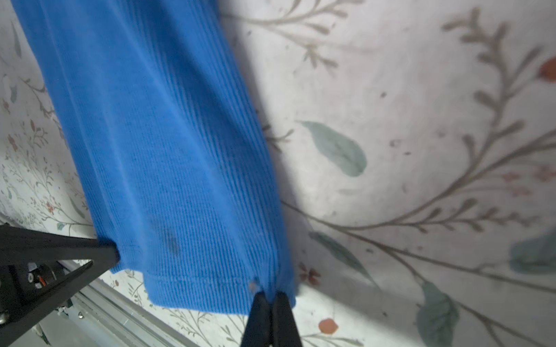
Question: Looking at this photo, what's the depth of the spot at pixel <458, 174>? A rough figure will do. Say it as you would aloud.
Answer: Seven centimetres

Question: Of the spot at pixel <416, 302> and the blue cloth at <158, 134>, which is a longer way from the camera?
Answer: The blue cloth at <158, 134>

Question: how much further back is the spot at pixel <174, 265> compared to the spot at pixel <455, 142>
A rough figure will do. Say it as you would aloud.
Answer: Seven centimetres

Question: What's the z-distance of the spot at pixel <155, 173> from the camera? A rough figure will do. Say it as you would aloud.
Answer: Eleven centimetres

Question: Please tell me the depth of the spot at pixel <86, 228> as seen from the camera. A rough figure will do. Say it as you would aloud.
Answer: Twenty-two centimetres

Question: Distance of the spot at pixel <102, 19> from the lens? A rough figure will do. Say it as you would aloud.
Answer: Ten centimetres

Question: what is distance between the spot at pixel <455, 142> and the spot at pixel <86, 228>
A rough figure will do. Say it as you would aloud.
Answer: Twenty-nine centimetres

